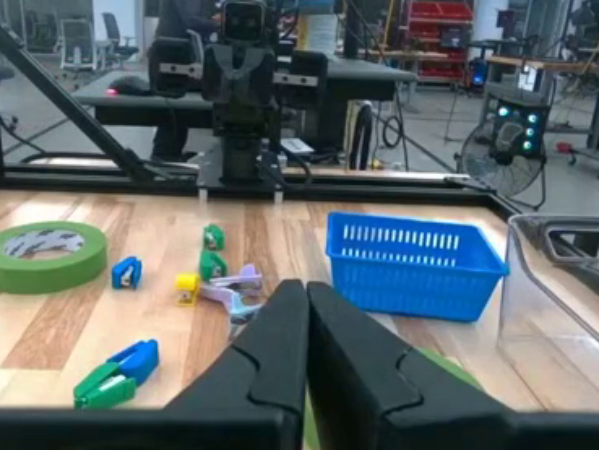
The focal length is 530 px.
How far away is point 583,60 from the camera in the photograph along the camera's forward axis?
148.12 inches

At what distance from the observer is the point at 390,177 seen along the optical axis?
2.798 ft

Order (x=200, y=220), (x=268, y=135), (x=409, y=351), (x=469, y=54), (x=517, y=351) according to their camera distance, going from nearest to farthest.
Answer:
(x=409, y=351), (x=517, y=351), (x=200, y=220), (x=268, y=135), (x=469, y=54)

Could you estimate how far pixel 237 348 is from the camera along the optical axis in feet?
0.239

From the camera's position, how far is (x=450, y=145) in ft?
11.676

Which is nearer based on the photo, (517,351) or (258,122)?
(517,351)

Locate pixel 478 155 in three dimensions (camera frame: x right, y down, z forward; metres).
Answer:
(1.180, -0.468, 3.596)

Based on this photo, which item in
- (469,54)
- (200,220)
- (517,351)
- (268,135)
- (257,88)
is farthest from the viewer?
(469,54)

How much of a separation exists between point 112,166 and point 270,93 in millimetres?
340

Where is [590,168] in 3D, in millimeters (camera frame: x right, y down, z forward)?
(2263, -449, 4284)

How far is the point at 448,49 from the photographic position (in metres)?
4.332

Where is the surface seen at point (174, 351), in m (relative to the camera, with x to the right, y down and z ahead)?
(-0.096, 0.097, 0.397)

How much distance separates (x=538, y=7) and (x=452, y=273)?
172.32 inches

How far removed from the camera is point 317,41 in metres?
1.069

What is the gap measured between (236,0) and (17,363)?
0.409m

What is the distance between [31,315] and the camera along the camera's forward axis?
0.421 meters

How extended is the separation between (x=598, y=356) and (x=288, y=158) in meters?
0.488

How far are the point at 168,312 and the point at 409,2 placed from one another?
14.122 ft

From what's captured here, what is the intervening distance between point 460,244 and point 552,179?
3.784 metres

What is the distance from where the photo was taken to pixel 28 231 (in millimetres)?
528

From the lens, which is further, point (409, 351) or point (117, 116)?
point (117, 116)

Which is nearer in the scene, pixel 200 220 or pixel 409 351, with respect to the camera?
pixel 409 351

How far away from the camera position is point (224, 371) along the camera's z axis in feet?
0.219
